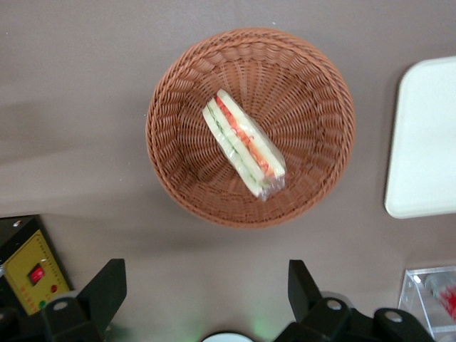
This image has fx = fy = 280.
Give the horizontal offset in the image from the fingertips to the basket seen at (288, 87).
My estimate is 0.098 meters to the right.
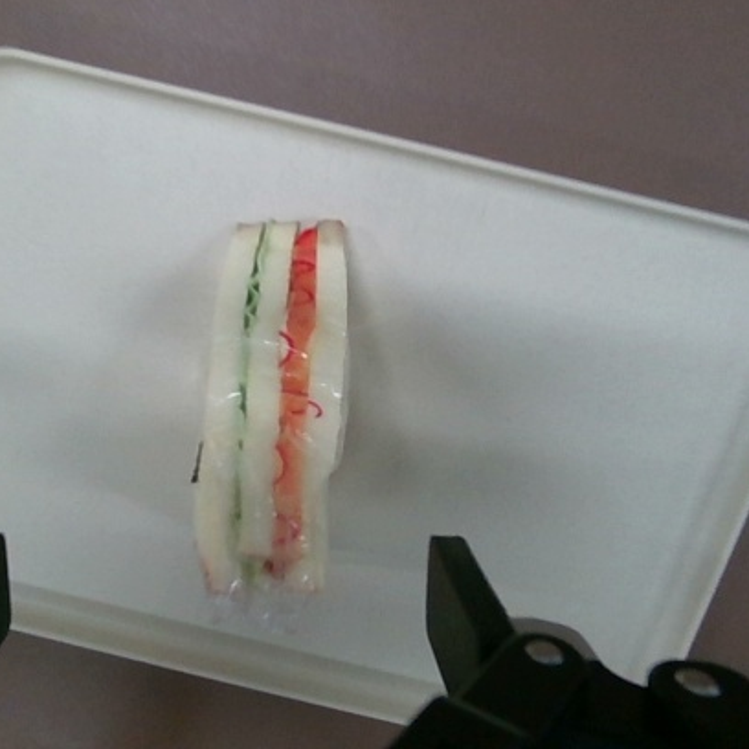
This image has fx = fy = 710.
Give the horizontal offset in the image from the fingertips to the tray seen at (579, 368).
My estimate is 0.144 meters to the right.
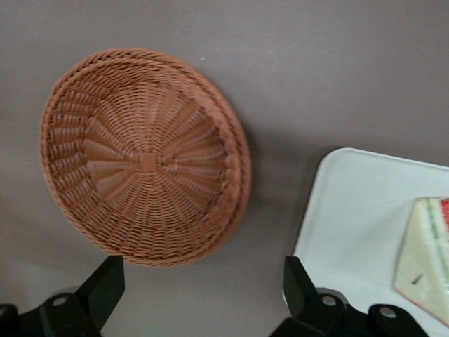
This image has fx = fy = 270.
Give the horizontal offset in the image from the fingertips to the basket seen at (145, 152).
My estimate is 0.101 meters to the left.
